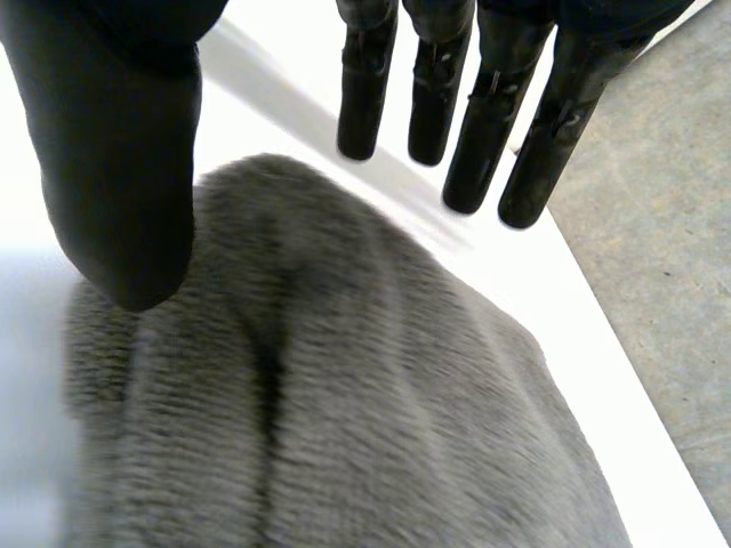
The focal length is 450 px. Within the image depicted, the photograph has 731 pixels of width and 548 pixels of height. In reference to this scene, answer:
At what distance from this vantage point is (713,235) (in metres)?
0.601

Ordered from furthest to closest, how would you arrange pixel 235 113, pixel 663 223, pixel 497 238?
pixel 663 223
pixel 497 238
pixel 235 113

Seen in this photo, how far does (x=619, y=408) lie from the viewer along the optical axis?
0.489m

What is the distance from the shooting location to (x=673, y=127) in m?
0.685

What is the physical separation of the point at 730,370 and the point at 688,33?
535 mm

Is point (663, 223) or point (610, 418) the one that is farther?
point (663, 223)

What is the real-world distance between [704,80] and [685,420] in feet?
1.647

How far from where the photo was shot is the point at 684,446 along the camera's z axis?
55.4 cm

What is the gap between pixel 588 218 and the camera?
2.430ft

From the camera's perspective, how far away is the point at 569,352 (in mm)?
472

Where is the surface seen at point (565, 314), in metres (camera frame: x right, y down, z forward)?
(0.244, 0.053, 0.535)

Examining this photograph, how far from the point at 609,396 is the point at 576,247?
32.1 centimetres

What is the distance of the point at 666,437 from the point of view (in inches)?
21.80

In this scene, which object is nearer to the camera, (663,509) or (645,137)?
(663,509)

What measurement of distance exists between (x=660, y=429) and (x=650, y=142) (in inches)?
17.17

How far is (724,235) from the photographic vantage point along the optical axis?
59.3 cm

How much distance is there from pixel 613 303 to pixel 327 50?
1.771ft

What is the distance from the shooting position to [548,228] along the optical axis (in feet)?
2.368

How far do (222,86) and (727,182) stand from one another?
672mm

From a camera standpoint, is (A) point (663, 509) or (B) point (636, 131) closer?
(A) point (663, 509)

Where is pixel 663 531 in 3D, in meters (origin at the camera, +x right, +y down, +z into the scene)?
(0.263, 0.229, 0.390)

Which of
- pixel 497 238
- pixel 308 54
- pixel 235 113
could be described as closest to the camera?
pixel 235 113

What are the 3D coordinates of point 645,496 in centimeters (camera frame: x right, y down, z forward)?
(26.0, 20.7, 40.7)
